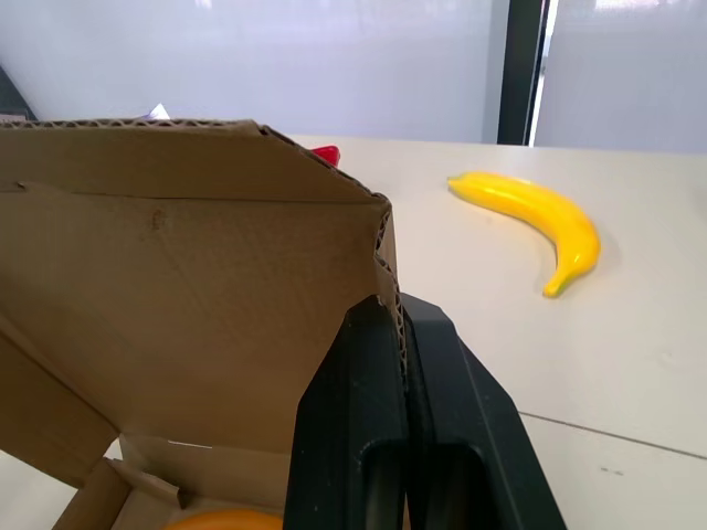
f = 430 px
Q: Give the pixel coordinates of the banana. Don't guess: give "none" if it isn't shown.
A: x=535, y=221
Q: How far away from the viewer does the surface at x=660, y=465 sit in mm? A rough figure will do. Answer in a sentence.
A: By my estimate, the surface at x=660, y=465 is 247 mm from the camera.
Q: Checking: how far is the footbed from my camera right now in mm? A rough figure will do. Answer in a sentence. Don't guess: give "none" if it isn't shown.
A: none
